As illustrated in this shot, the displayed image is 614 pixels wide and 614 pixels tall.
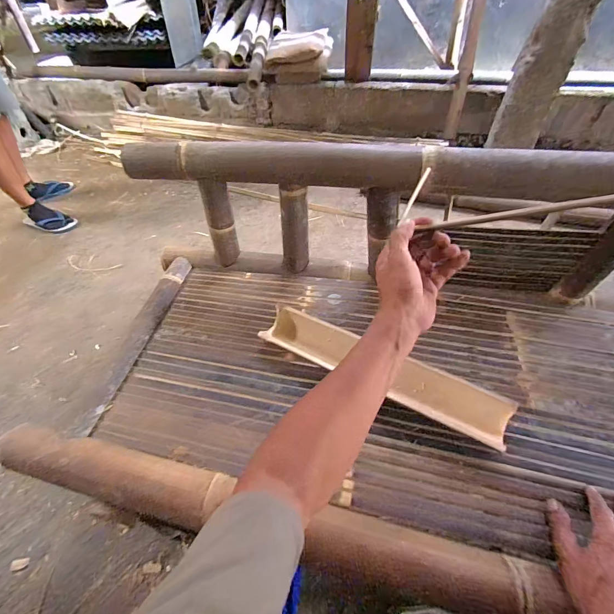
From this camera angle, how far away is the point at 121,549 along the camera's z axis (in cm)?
72.5

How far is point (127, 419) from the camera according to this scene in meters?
0.574

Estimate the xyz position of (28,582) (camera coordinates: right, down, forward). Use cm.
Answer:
(-59.5, 58.5, 67.4)

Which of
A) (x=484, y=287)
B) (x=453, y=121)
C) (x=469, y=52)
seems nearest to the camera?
(x=484, y=287)

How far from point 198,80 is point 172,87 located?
169 millimetres

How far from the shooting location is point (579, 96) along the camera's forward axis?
146.0cm

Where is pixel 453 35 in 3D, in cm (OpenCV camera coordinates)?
(70.1, -133.1, 172.6)

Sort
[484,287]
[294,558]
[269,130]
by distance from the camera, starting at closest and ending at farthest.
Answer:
[294,558], [484,287], [269,130]

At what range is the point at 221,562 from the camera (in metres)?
0.217

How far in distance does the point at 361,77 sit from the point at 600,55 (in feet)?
3.596

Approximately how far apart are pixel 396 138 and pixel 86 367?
5.703 feet

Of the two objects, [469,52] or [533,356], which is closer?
[533,356]

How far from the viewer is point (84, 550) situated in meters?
0.720

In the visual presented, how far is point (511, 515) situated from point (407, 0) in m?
2.110

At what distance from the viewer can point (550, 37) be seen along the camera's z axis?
1297 millimetres

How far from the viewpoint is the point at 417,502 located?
0.504m

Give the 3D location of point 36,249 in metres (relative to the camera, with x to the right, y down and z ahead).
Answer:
(-1.170, -0.245, 1.349)

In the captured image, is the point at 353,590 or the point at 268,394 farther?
the point at 353,590

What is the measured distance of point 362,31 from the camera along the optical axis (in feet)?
4.955

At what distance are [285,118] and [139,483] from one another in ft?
6.123

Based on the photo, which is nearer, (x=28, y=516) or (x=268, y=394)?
(x=268, y=394)

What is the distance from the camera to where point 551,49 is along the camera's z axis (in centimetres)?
130.5

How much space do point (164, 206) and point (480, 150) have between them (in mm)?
1521
